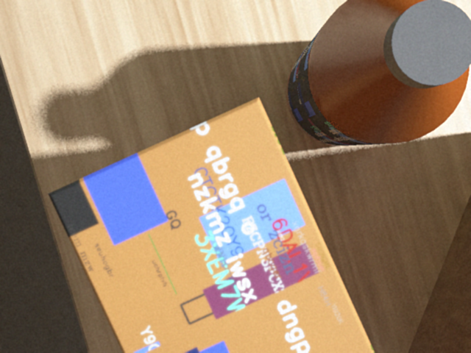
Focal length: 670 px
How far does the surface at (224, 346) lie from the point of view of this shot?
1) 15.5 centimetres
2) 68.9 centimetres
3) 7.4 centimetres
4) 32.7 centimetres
1
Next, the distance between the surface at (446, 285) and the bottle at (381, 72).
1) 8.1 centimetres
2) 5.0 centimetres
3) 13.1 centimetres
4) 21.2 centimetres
4
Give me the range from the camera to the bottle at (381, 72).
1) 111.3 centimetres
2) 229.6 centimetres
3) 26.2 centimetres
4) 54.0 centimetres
3
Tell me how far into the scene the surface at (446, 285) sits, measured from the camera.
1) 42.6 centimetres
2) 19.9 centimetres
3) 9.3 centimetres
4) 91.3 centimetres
1
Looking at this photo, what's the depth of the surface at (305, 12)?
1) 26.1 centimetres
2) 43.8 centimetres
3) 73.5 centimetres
2
